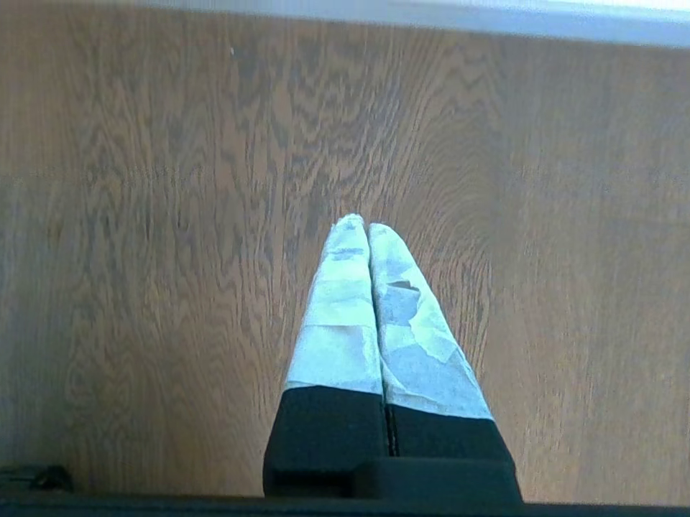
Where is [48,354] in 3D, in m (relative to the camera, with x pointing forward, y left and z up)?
(0.573, 0.382, -0.124)

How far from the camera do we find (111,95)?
0.571 meters

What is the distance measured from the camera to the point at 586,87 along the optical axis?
608mm

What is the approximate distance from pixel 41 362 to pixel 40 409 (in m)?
0.062

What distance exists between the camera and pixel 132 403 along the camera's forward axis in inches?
22.88

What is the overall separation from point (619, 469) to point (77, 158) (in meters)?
0.823

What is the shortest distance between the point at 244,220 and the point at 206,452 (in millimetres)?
305

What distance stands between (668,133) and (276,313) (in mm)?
561

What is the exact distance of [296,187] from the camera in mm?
588

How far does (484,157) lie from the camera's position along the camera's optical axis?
60.3 centimetres

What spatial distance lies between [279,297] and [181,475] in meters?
0.267

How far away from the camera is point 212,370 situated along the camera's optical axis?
587 mm

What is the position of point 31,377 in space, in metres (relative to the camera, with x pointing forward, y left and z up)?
(0.572, 0.405, -0.154)

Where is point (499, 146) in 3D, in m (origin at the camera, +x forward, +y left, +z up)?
(0.603, -0.198, 0.144)

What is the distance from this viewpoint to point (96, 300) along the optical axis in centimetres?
57.5

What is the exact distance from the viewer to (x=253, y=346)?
590 millimetres

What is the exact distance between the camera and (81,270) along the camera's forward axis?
57.3 centimetres

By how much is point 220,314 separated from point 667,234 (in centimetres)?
59.3
